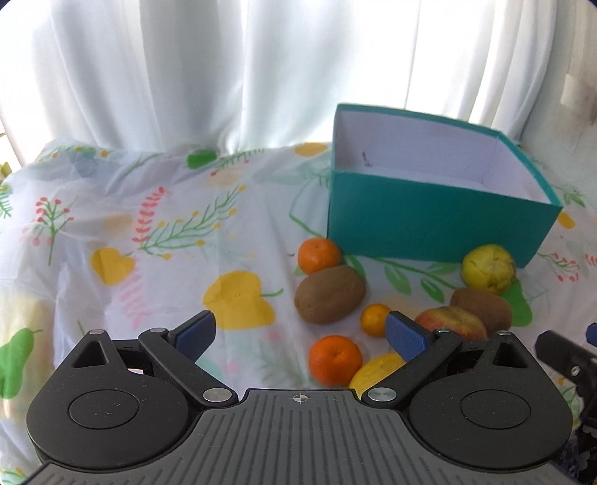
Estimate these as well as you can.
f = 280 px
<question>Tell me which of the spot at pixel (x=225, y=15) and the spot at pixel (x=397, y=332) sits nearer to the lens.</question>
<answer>spot at pixel (x=397, y=332)</answer>
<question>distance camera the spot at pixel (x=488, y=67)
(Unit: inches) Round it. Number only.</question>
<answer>15</answer>
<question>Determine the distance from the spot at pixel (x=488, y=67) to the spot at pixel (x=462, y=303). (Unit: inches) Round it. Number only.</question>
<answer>20</answer>
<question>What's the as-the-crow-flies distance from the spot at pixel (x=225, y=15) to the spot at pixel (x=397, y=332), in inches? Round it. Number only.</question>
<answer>17</answer>
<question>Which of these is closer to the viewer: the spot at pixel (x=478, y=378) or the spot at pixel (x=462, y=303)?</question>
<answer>spot at pixel (x=478, y=378)</answer>
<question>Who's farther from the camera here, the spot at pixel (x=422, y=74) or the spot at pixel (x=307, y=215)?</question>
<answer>spot at pixel (x=422, y=74)</answer>
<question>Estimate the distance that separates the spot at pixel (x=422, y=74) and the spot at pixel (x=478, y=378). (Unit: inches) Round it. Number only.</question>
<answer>21</answer>
